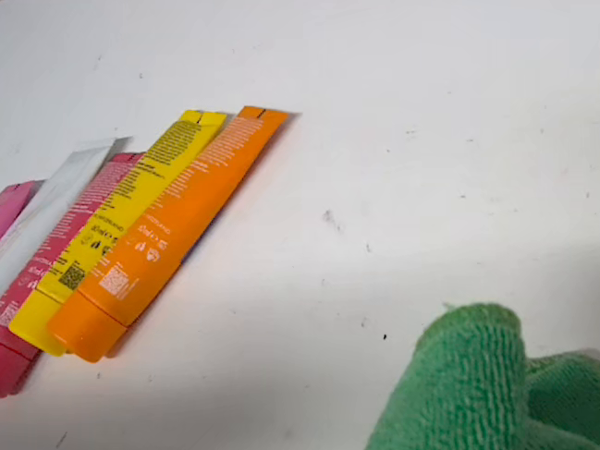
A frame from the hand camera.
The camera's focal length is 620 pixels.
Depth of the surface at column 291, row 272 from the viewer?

~268 millimeters

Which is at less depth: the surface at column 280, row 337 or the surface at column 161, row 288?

the surface at column 280, row 337

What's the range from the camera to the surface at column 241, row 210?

~310 millimeters

